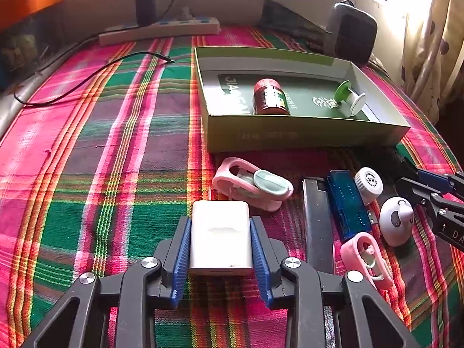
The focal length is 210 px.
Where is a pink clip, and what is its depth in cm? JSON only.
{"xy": [263, 189], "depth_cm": 12.3}
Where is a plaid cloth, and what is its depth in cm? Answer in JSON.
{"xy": [94, 177], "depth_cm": 14.6}
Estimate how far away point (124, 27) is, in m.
0.35
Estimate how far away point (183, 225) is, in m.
0.11
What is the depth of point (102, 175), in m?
0.15
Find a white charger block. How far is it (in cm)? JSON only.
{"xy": [219, 228], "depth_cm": 10.8}
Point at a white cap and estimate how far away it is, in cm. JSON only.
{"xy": [368, 180], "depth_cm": 13.6}
